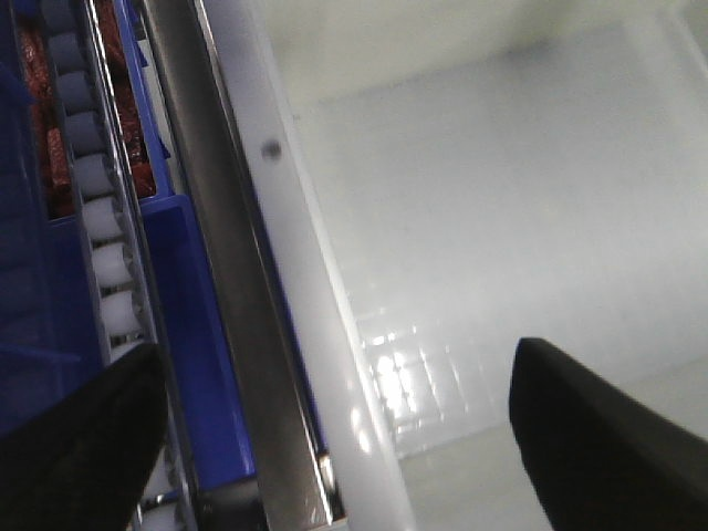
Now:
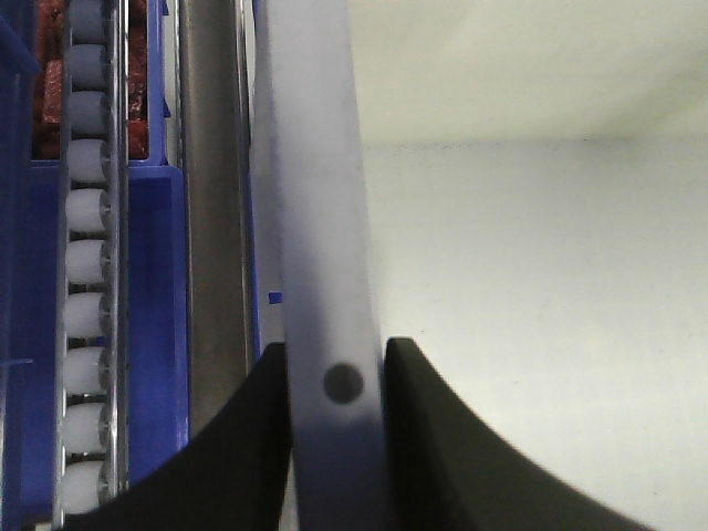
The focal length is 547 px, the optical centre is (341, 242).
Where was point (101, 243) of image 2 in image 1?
[131, 293]
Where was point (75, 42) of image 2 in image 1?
[68, 114]
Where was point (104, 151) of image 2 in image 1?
[115, 206]
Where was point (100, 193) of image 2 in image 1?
[120, 246]
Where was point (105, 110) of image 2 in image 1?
[109, 169]
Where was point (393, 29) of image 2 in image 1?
out of view
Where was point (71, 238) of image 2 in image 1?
[103, 293]
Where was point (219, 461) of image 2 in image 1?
on the gripper
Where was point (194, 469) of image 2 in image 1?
on the gripper
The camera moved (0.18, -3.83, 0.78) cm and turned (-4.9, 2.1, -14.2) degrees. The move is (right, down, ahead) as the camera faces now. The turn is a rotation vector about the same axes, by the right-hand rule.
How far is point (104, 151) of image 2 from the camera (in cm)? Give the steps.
Same point in image 1: (115, 206)
Lens distortion: small
With the camera's turn undone = (115, 206) rotated by (4.9, -2.1, 14.2) degrees = (110, 99)
Disparity in y = 99 - 151 = -52 px
Pixels from centre = 99 - 242 = -143 px
Depth = (focal length · move down - pixels from centre · move ahead) / disparity = (547 · (-3.83) - (-143) · 0.78) / (-52) = (-2095.01 - (-111.54)) / (-52) = -1983.47 / (-52) = 38.1 cm
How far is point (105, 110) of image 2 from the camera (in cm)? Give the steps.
Same point in image 1: (109, 169)
Lens distortion: small
With the camera's turn undone = (109, 169) rotated by (4.9, -2.1, 14.2) degrees = (112, 60)
Disparity in y = 60 - 110 = -50 px
Pixels from centre = 60 - 242 = -182 px
Depth = (focal length · move down - pixels from centre · move ahead) / disparity = (547 · (-3.83) - (-182) · 0.78) / (-50) = (-2095.01 - (-141.96)) / (-50) = -1953.05 / (-50) = 39.1 cm
